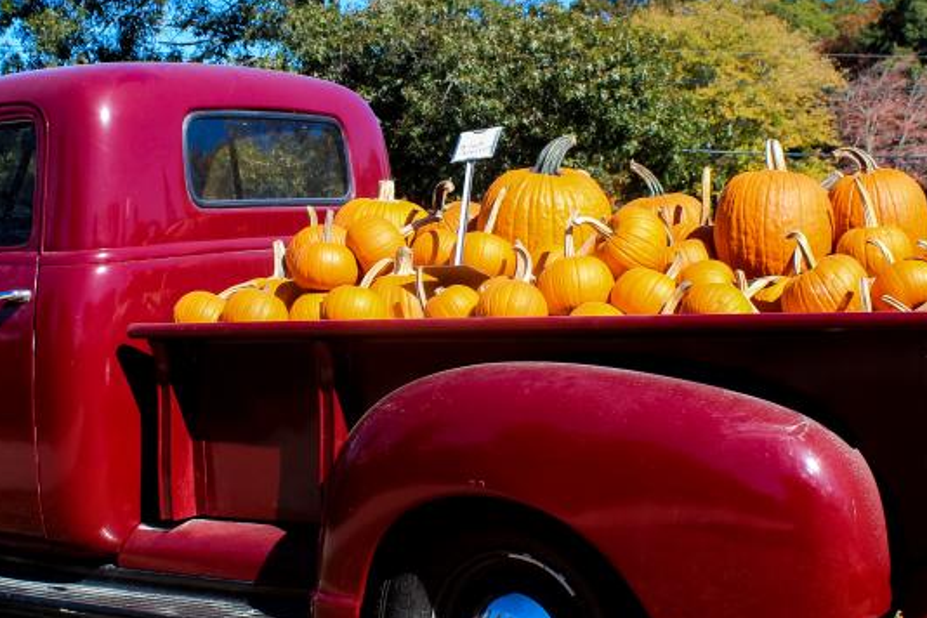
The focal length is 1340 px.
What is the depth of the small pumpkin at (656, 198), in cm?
451.6
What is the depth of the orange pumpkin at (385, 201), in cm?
466.4
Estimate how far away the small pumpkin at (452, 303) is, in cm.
399.0
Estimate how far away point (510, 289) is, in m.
3.84
